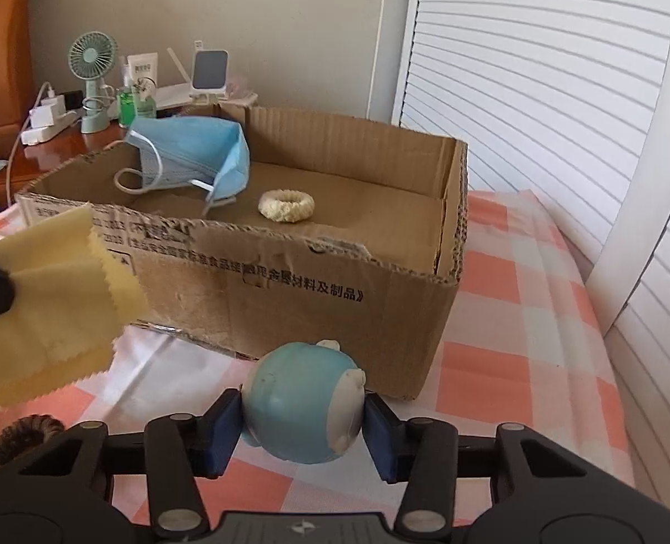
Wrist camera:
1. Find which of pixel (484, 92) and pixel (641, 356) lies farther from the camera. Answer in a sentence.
Between pixel (484, 92) and pixel (641, 356), the object deeper in the scene is pixel (484, 92).
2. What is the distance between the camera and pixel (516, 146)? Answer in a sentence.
Pixel (516, 146) sits 50.4cm from the camera.
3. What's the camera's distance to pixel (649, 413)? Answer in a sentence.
Along the camera's viewing axis, pixel (649, 413) is 24.6cm out.
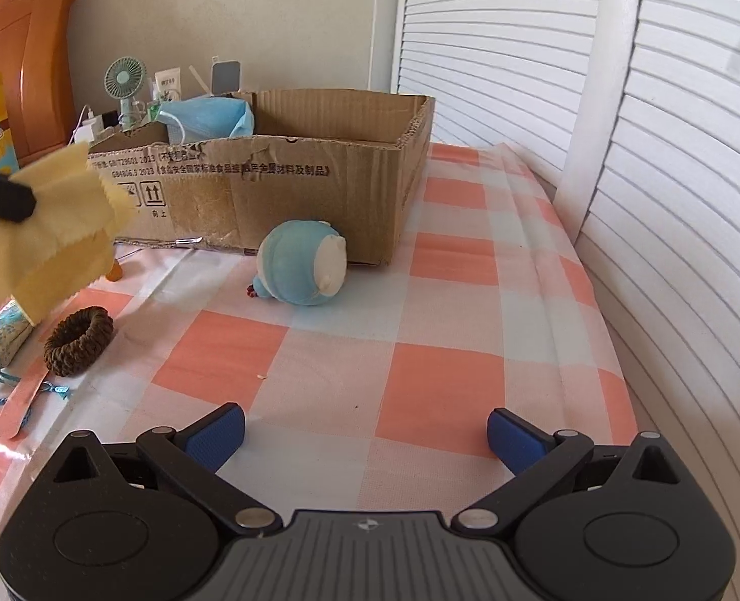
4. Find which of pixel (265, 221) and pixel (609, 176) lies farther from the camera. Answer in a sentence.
Between pixel (265, 221) and pixel (609, 176), the object deeper in the scene is pixel (609, 176).
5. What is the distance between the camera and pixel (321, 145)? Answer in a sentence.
Pixel (321, 145) sits 18.3cm from the camera.
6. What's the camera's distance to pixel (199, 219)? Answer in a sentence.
Along the camera's viewing axis, pixel (199, 219) is 22.8cm out.
